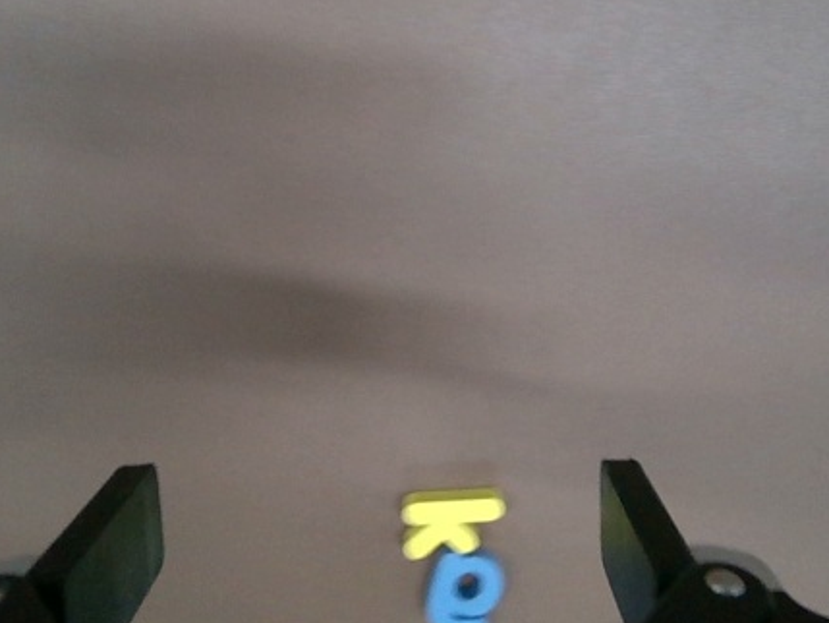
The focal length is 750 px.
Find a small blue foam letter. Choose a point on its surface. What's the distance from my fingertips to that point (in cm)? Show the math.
Where the fingertips would meet: at (381, 473), depth ≈ 16.4 cm
Small blue foam letter: at (468, 583), depth ≈ 27.0 cm
Forward = object depth − fingertip depth = 27.0 − 16.4 = 10.6 cm
Right of the fingertips ≈ 2.4 cm
Down from the fingertips ≈ 7.9 cm
Total distance = √(forward² + right² + down²) = √(10.6² + 2.4² + 7.9²) = 13.4 cm
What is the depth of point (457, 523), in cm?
25.8
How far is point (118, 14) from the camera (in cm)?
23.0
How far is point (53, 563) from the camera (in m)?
0.11
